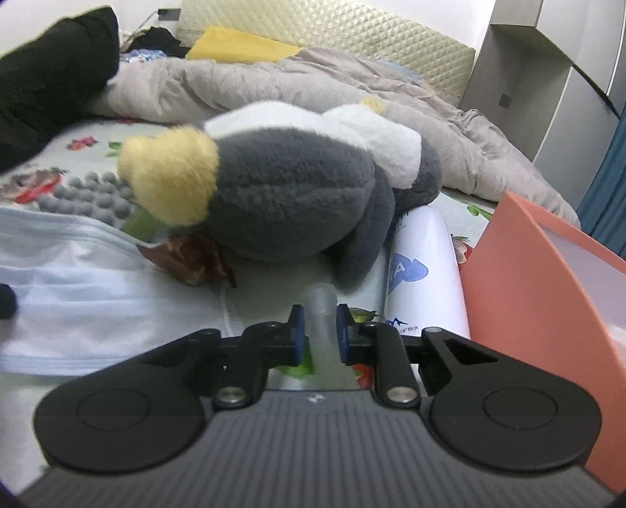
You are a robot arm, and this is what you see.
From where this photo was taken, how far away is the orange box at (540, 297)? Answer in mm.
I'd estimate 117 mm.
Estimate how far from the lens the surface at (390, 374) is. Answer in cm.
Maybe 6.5 cm.
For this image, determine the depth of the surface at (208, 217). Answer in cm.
The depth is 13.2 cm.
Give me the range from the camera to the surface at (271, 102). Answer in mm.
The camera is 199 mm from the surface at (271, 102).
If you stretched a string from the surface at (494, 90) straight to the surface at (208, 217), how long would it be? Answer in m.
They're about 2.100 m apart.
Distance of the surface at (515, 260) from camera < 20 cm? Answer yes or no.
yes
